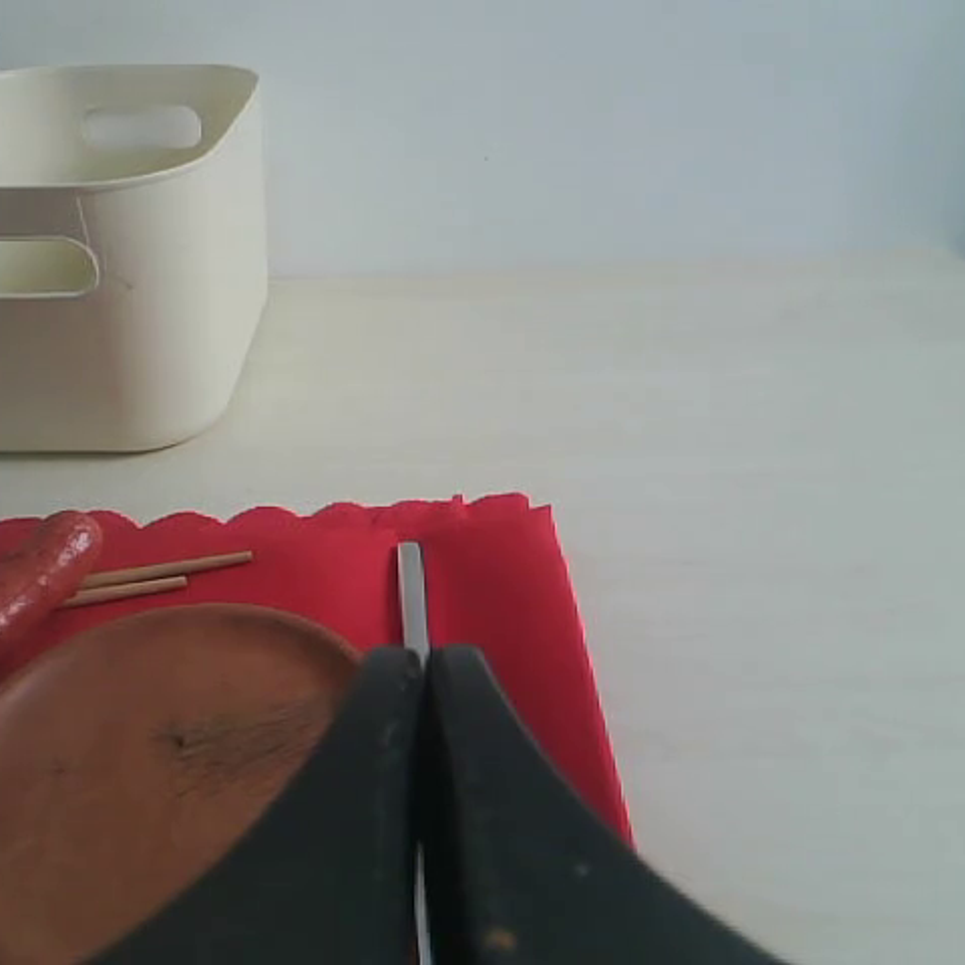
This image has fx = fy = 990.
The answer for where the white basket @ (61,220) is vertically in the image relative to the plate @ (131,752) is up.
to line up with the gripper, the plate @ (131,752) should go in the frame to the right.
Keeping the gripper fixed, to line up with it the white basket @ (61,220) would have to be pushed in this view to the right.
